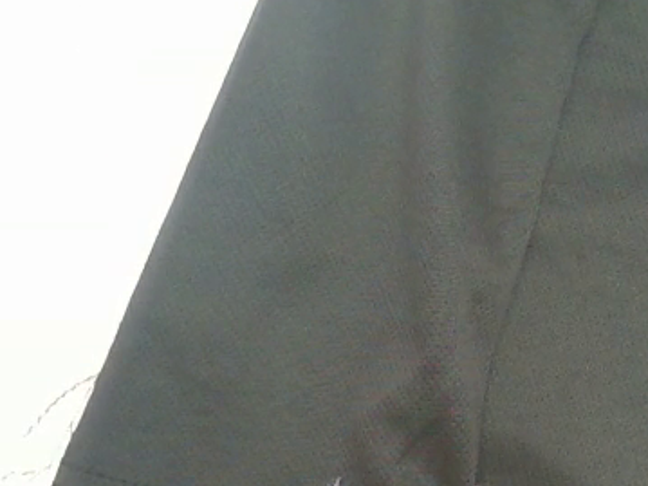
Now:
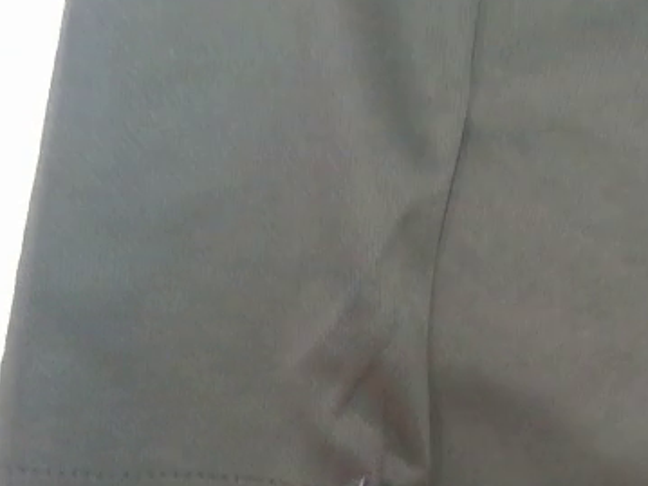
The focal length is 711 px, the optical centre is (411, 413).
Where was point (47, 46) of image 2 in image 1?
[194, 123]
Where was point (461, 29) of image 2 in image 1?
[540, 161]
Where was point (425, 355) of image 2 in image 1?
[478, 421]
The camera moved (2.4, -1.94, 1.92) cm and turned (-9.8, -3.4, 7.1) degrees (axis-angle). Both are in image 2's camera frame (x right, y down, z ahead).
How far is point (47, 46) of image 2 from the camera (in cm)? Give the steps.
In image 1: (194, 123)
Lens distortion: small
With the camera's turn undone = (194, 123) rotated by (9.8, 3.4, -7.1) degrees = (179, 6)
Disparity in x = 179 - 47 = 132 px
Pixels from centre = 179 - 411 = -232 px
Depth = (focal length * move right - pixels from centre * move ahead) / disparity = (711 * 2.4 - (-232) * 1.92) / 132 = (1706.4 - (-445.44)) / 132 = 2151.84 / 132 = 16.3 cm
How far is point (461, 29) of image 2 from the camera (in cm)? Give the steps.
In image 1: (540, 161)
Lens distortion: small
With the camera's turn undone = (540, 161) rotated by (9.8, 3.4, -7.1) degrees = (553, -9)
Disparity in x = 553 - 461 = 92 px
Pixels from centre = 553 - 411 = 142 px
Depth = (focal length * move right - pixels from centre * move ahead) / disparity = (711 * 2.4 - 142 * 1.92) / 92 = (1706.4 - 272.64) / 92 = 1433.76 / 92 = 15.6 cm
